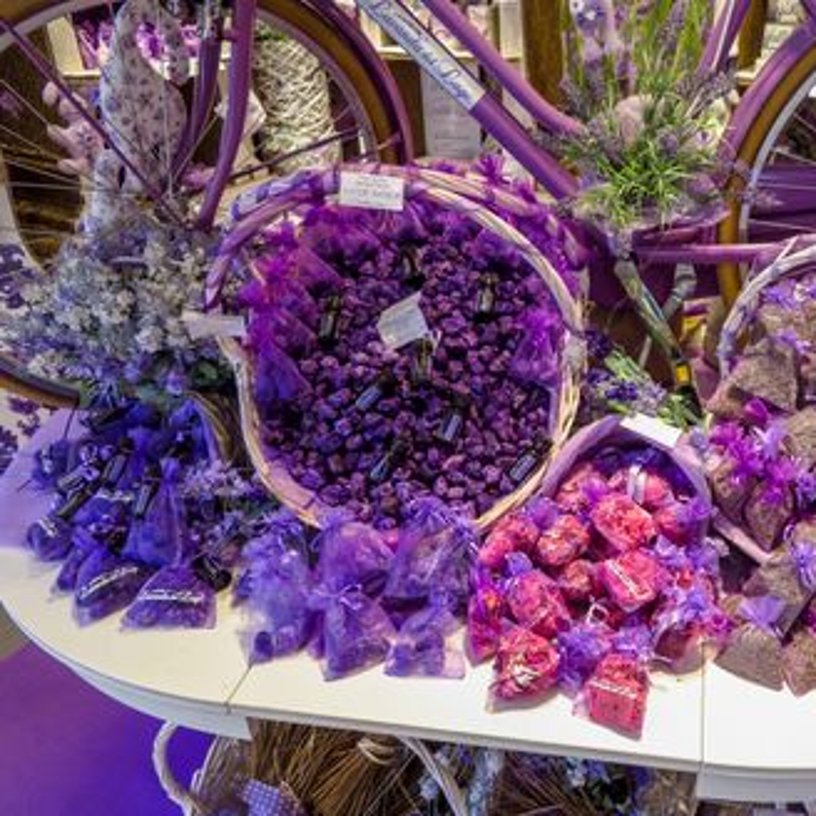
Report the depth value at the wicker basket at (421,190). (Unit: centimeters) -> 128 cm
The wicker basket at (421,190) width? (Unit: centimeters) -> 42 cm
